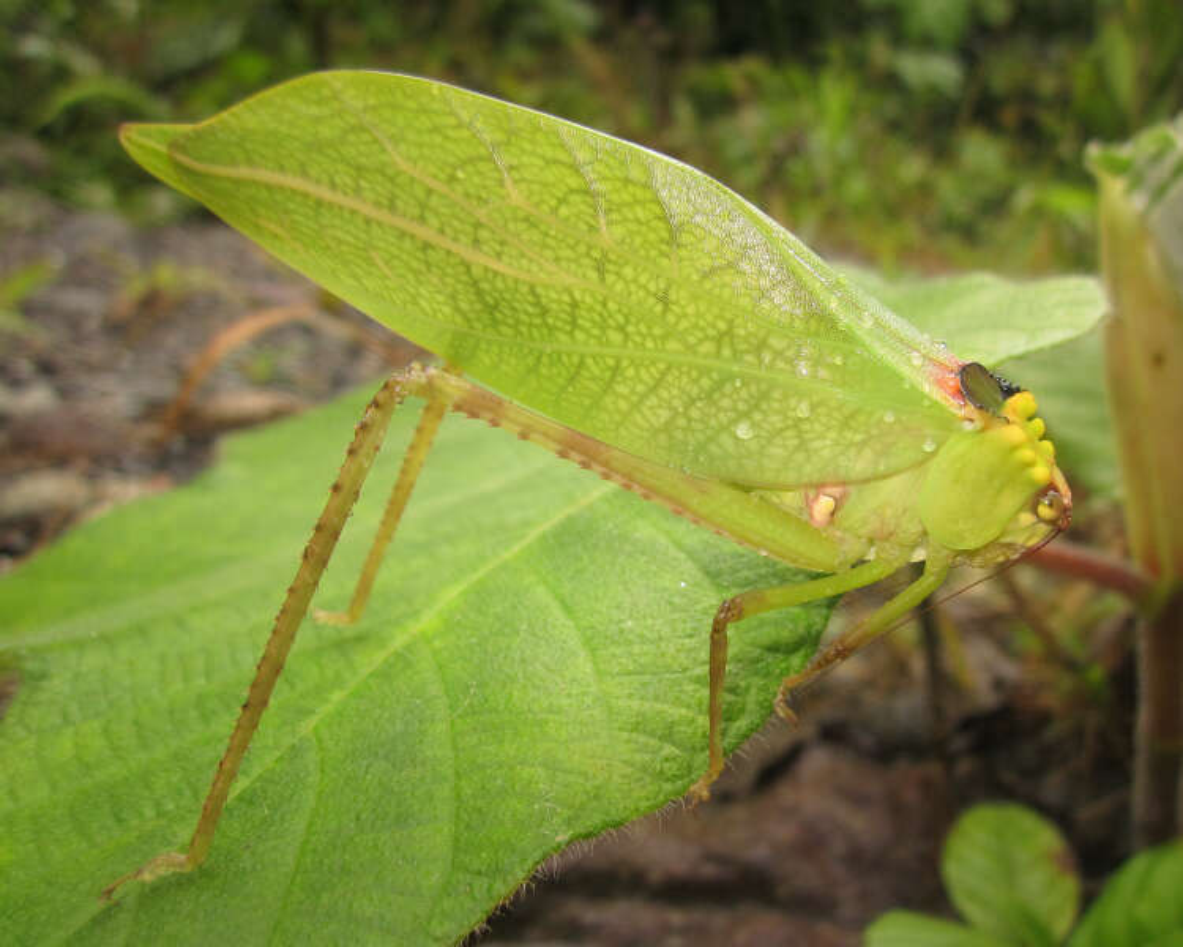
The distance from the camera to the green katydid at (614, 349) comes out to 9.0 centimetres.
The 3D distance between the surface at (1002, 477) and the green katydid at (614, 349) comes to 3.2 centimetres.
The surface at (581, 226) is at a depth of 8.6 centimetres.
The picture puts the surface at (1002, 477) at a depth of 9.0 centimetres.
